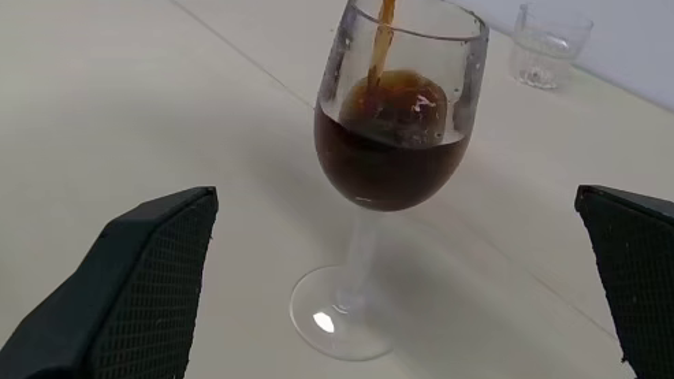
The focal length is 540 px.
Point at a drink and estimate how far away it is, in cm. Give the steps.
Location: (387, 151)
Endpoints: (327, 174), (446, 112)
Apparent size = √((446 − 327)² + (174 − 112)²) = 134 px
Actual size ≈ 6.0 cm
Distance = focal length × actual size / apparent size = 540 × 6.0 / 134 = 24.2 cm
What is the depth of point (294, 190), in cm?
39.2
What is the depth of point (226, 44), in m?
0.59
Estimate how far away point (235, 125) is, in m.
0.45
